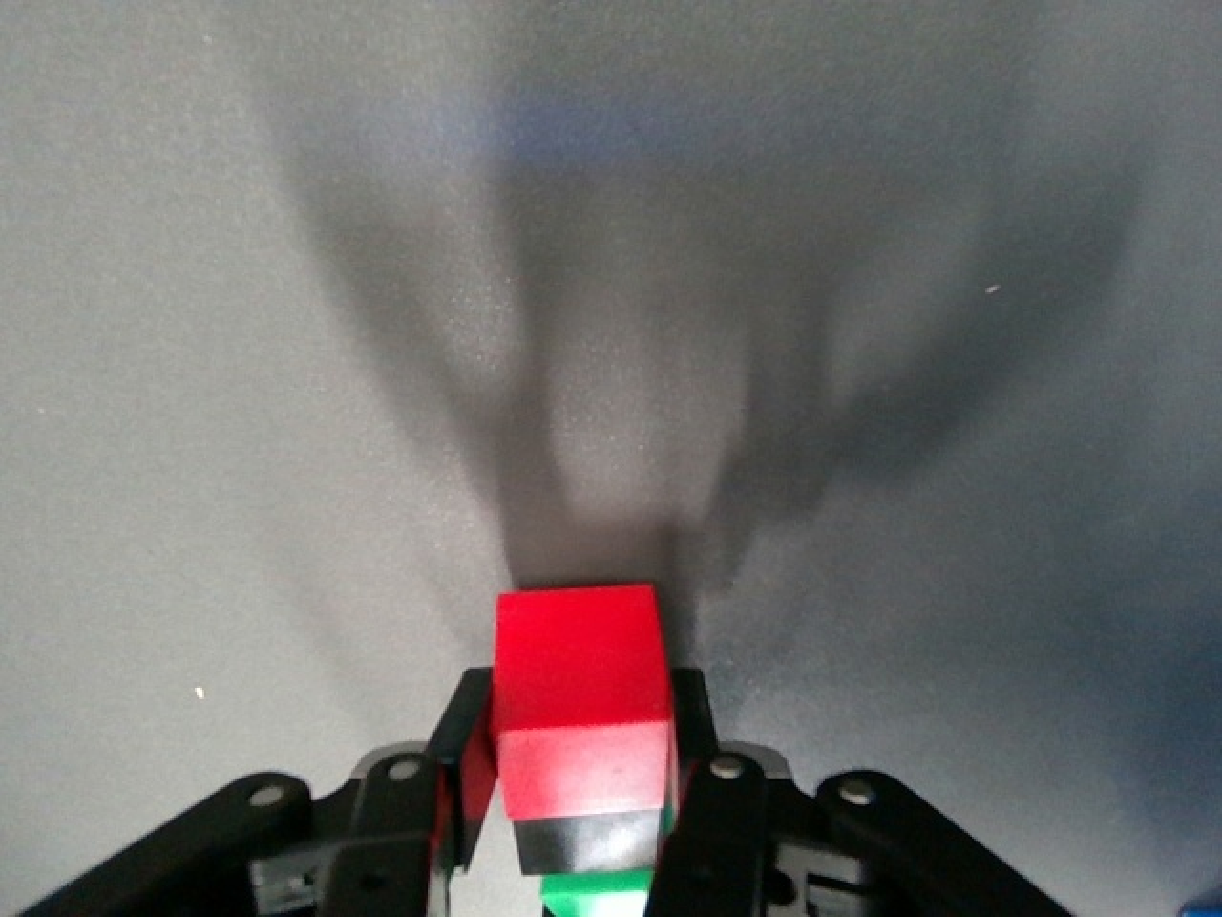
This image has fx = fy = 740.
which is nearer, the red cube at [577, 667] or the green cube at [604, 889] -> the red cube
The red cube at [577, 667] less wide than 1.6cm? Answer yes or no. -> no
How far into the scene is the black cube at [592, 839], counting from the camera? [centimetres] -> 18.1cm
